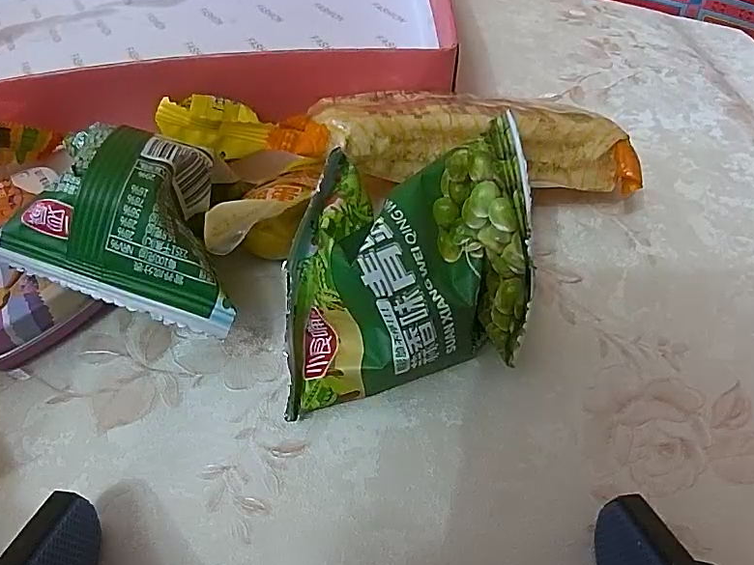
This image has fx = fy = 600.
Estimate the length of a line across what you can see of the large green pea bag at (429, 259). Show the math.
Physical span ~ 5.3 cm
Edge pixels: (287, 290), (530, 238)
Span in pixels = sqrt((530 - 287)**2 + (290 - 238)**2) = 249 px
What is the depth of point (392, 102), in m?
0.16
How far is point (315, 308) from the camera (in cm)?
12.1
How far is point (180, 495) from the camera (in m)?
0.12
